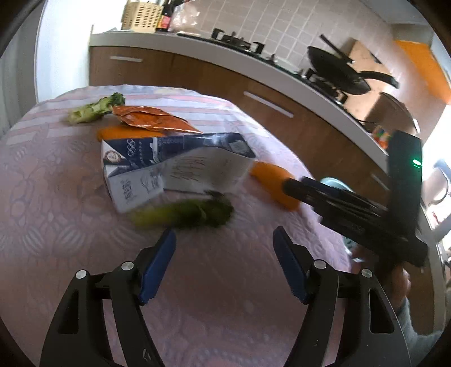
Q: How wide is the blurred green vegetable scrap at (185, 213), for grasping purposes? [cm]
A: Approximately 2.6 centimetres.
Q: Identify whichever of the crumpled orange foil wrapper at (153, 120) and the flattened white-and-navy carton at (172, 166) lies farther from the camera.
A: The crumpled orange foil wrapper.
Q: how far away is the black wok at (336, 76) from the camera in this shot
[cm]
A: Approximately 43.4 centimetres.
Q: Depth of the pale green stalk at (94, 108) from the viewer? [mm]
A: Approximately 158 millimetres.
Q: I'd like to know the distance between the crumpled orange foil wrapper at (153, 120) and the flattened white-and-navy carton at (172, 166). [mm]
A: Approximately 66 millimetres.
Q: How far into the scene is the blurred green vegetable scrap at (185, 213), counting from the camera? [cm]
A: Approximately 14.1 centimetres.
